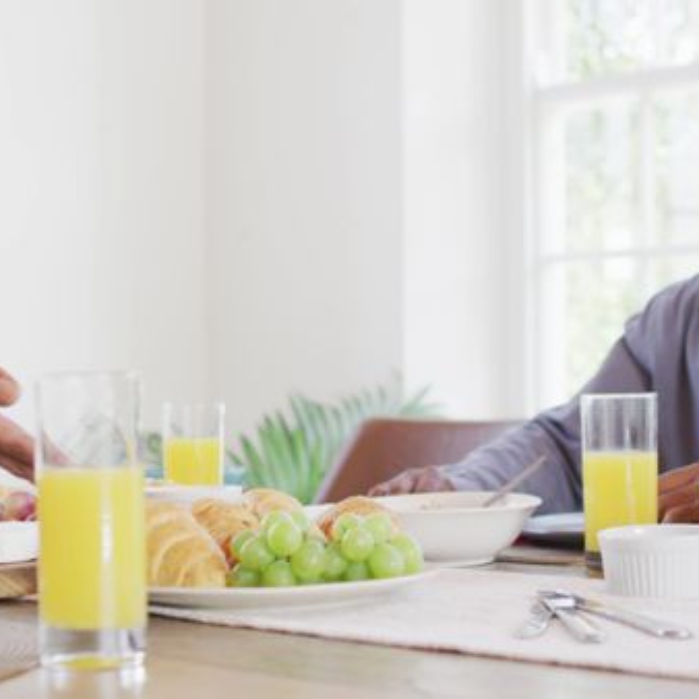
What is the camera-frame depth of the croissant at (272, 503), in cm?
133.4
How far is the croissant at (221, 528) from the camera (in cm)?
120.9
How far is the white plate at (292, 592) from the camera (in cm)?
109.5
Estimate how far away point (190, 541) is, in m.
1.111
